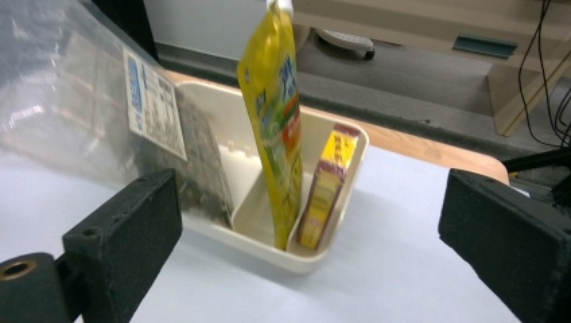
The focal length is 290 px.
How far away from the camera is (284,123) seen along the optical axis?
0.22 m

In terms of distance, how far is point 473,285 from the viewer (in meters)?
0.29

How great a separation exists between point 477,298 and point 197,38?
1738 millimetres

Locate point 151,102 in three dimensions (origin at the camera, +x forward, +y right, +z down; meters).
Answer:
(0.240, -0.109, -0.049)

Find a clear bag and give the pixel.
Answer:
(101, 101)

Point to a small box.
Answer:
(325,187)

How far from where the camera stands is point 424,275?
0.957 ft

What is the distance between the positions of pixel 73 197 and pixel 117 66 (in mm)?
202

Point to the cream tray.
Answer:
(306, 260)

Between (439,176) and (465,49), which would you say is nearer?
(439,176)

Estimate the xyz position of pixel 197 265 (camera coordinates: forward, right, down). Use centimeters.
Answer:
(29.1, -8.7, 10.3)

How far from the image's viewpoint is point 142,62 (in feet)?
0.86

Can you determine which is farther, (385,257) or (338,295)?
(385,257)

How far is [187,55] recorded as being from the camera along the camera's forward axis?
1730 millimetres

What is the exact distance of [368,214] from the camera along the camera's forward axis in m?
0.34

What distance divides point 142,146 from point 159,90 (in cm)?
8.0

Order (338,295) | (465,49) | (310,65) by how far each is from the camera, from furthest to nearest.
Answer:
(310,65) → (465,49) → (338,295)

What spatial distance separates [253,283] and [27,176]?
1.035 feet

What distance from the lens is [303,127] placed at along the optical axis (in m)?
0.32

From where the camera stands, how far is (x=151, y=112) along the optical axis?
0.23 meters
